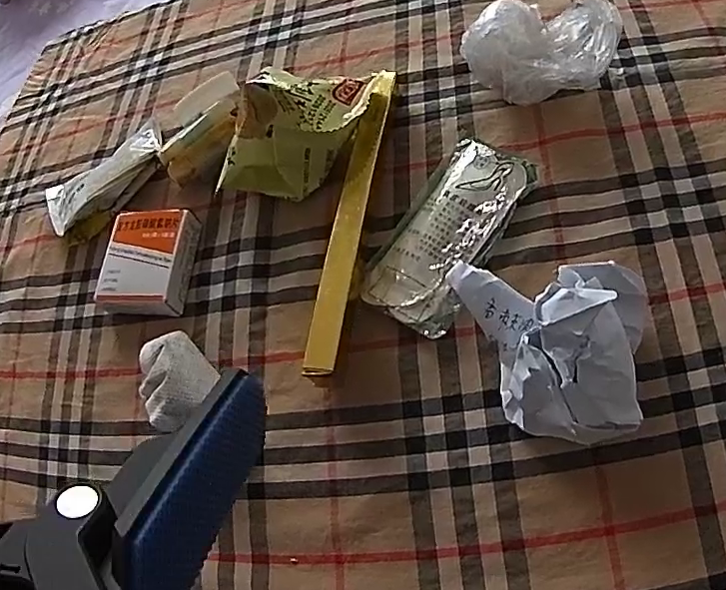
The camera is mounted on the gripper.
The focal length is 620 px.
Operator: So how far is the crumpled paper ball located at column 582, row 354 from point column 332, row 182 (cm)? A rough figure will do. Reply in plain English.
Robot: roughly 16 cm
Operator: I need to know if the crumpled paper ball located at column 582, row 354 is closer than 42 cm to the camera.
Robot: Yep.
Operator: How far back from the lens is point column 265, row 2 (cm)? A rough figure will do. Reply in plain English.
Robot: The camera is 38 cm from point column 265, row 2.
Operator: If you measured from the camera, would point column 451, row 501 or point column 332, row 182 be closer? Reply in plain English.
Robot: I'd say point column 451, row 501.
